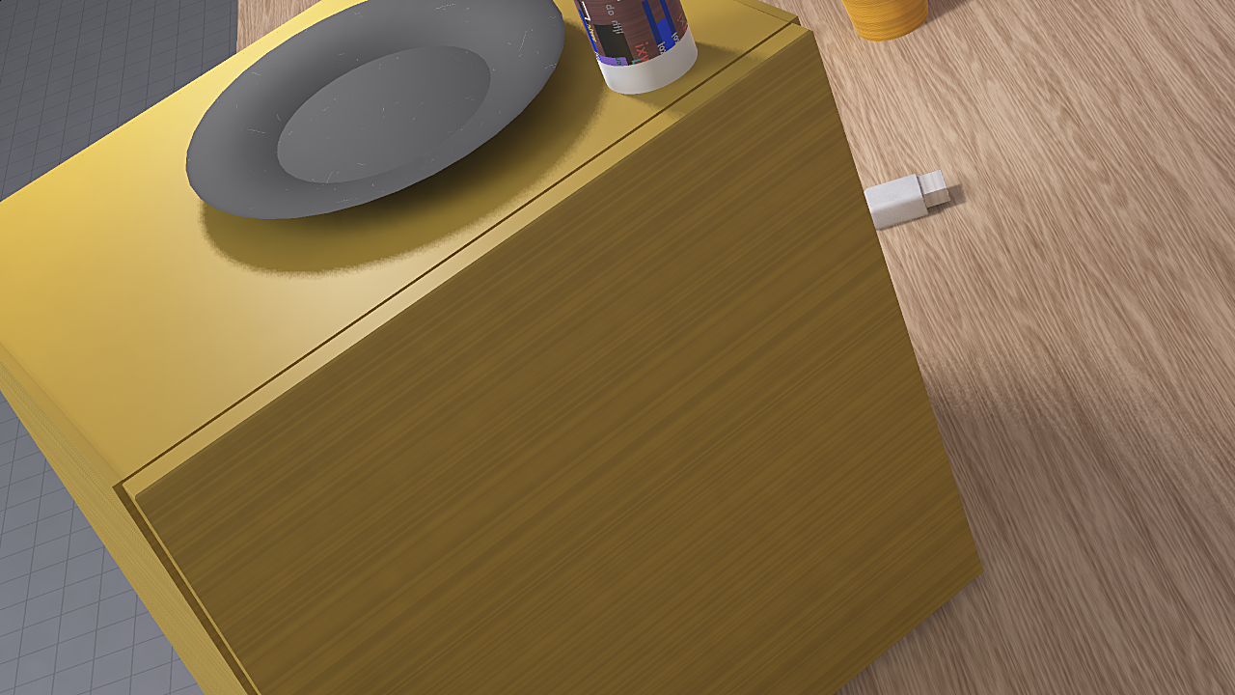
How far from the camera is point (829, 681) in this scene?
3.521 feet

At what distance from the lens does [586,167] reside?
0.88 m

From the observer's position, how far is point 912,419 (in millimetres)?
1035

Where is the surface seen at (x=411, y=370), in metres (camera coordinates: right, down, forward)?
(-0.085, 0.009, 0.855)

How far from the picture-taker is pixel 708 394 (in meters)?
0.95

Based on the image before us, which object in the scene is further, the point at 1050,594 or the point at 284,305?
the point at 1050,594

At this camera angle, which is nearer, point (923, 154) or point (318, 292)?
point (318, 292)

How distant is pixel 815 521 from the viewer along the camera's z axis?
102.3 centimetres

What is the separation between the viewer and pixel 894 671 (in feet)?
3.55

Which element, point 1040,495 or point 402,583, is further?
point 1040,495

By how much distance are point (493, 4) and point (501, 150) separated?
0.11 meters

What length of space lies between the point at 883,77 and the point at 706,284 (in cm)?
63.1

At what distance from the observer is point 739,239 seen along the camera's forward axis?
3.045ft

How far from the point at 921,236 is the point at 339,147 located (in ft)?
1.70

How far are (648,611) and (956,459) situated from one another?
0.28 m

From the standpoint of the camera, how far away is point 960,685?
1.06 metres

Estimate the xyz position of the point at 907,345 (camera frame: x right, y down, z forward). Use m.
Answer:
(0.141, -0.001, 1.013)
